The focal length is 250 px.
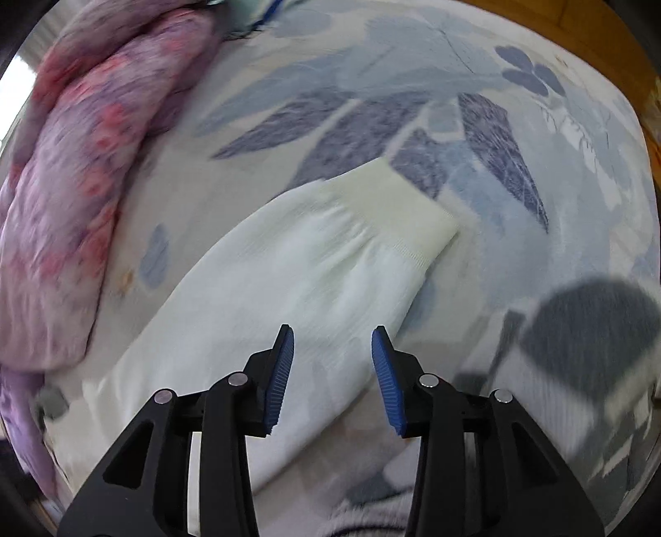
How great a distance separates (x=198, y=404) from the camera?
0.237 feet

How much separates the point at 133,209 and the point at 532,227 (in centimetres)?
44.7

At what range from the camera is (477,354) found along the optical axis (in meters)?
0.160

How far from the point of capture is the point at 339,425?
163 millimetres

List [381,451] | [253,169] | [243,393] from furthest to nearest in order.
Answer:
[253,169] > [381,451] > [243,393]

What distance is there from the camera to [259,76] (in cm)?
27.3

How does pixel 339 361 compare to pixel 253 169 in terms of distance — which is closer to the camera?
pixel 339 361

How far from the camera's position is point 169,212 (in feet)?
0.769

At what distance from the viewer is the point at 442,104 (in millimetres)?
224

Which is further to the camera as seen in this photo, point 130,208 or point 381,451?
point 130,208

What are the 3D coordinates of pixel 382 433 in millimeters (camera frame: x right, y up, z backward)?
(40, -121, -157)

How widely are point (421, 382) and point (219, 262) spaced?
0.573 feet

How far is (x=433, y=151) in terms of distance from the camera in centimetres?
21.0

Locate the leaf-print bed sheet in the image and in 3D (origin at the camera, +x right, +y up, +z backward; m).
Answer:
(372, 103), at (0.047, 0.182, -0.232)

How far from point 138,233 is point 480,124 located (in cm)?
41.2

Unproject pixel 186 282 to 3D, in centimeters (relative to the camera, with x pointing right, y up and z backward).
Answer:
(-12.6, -1.2, -20.0)

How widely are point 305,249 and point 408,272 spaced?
7.6 cm

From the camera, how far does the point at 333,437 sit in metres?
0.161
